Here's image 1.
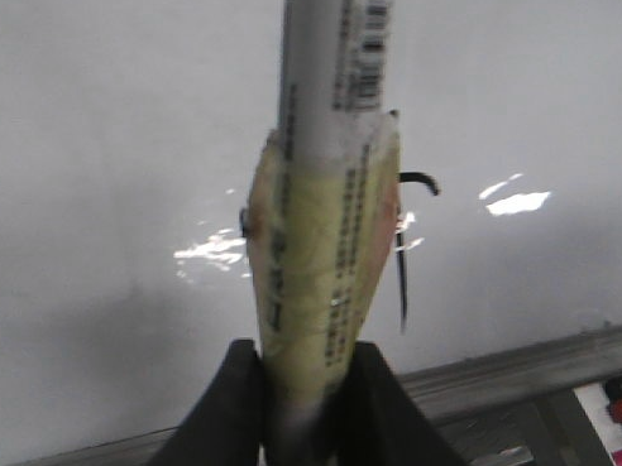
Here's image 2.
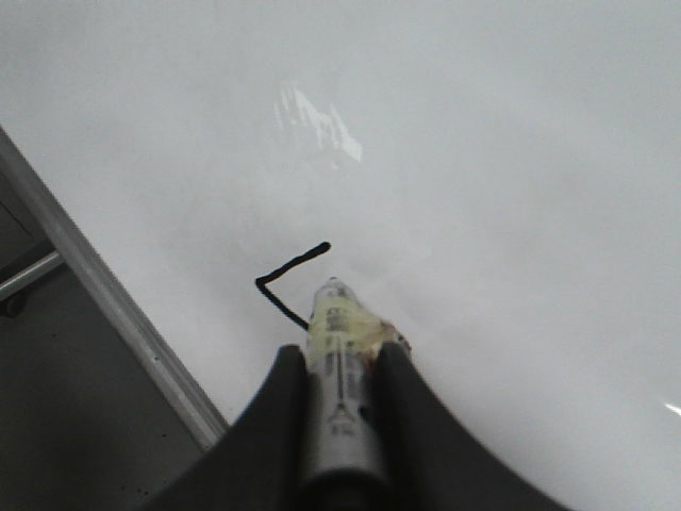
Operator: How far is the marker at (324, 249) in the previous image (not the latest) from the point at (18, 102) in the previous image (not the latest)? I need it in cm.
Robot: Straight line: 10.9 cm.
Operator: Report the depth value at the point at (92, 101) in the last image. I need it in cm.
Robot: About 29.1 cm from the camera.
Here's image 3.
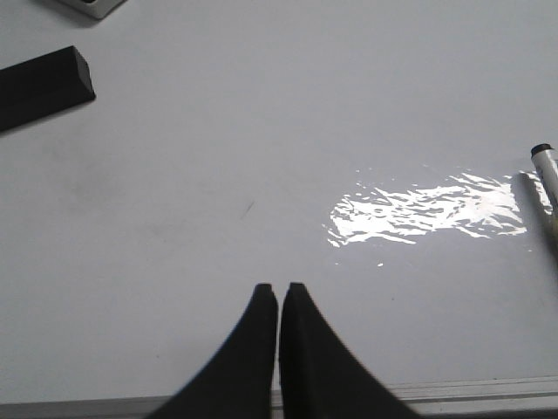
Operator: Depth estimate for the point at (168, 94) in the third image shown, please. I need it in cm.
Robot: Around 40.6 cm.
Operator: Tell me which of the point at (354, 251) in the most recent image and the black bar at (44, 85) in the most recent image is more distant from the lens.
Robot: It would be the black bar at (44, 85) in the most recent image.
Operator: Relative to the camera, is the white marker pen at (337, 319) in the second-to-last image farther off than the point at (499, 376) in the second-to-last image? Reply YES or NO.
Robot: NO.
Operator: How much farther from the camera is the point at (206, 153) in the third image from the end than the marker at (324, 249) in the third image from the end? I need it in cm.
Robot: I'd say 8.9 cm.
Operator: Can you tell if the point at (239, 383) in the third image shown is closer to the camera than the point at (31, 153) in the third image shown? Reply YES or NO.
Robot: YES.
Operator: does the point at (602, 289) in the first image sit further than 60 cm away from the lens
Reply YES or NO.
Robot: NO.
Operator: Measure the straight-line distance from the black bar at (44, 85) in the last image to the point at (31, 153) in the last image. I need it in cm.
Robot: About 6.2 cm.
